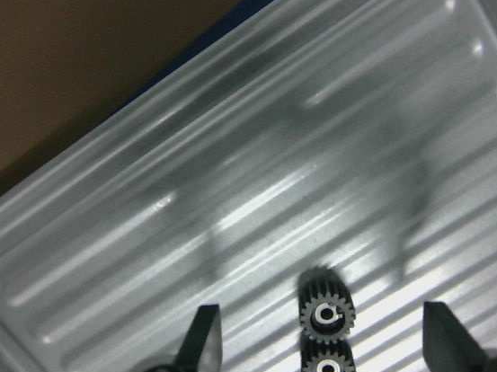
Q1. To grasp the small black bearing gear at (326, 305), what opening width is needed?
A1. 0.020 meters

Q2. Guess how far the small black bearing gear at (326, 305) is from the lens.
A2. 0.161 meters

